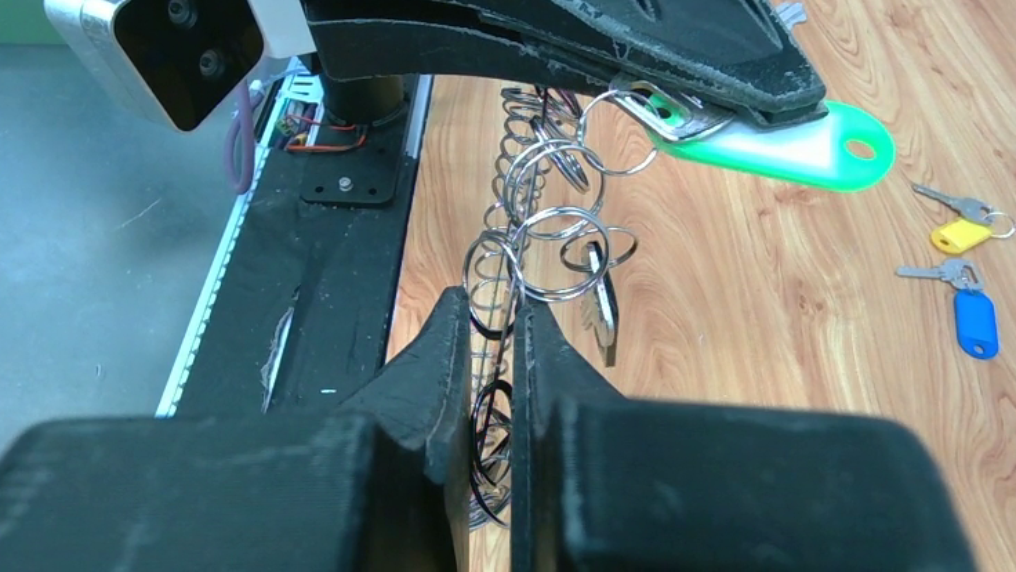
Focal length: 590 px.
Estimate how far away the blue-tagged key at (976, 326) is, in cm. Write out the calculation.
Real size: about 4.4 cm
Endpoints: (973, 290), (979, 358)
Size in the image = sqrt((979 - 973)^2 + (358 - 290)^2) = 68 px
Distance = focal length * real size / size in the image = 590 * 4.4 / 68 = 38.2 cm
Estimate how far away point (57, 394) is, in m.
0.361
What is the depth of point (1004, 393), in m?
0.351
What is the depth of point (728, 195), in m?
0.438
